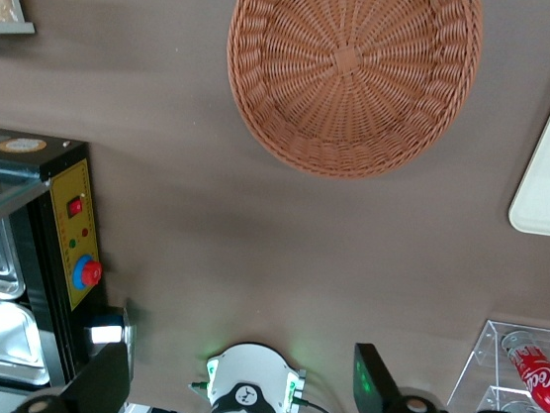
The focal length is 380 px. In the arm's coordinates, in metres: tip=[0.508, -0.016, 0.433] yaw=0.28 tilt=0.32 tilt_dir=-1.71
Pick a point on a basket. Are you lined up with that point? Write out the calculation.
Basket: pixel (355, 73)
Going straight down, the gripper lands at: (301, 132)
Gap right in the picture ≈ 0.068 m
Gap up in the picture ≈ 0.077 m
Picture right, in the arm's axes = (cos(yaw), sin(yaw)) = (cos(0.28), sin(0.28)) = (0.961, 0.276)
Picture up, in the arm's axes = (-sin(yaw), cos(yaw)) = (-0.276, 0.961)
Move = gap right · picture right + gap up · picture up = 0.068 · (0.961, 0.276) + 0.077 · (-0.276, 0.961) = (0.044, 0.093) m
New position = tip + move = (0.508, -0.016) + (0.044, 0.093) = (0.552, 0.077) m
Length of the move = √(0.044² + 0.093²) = 0.103 m
Lined up (within 0.02 m)? 0.103 ≥ 0.02, so no
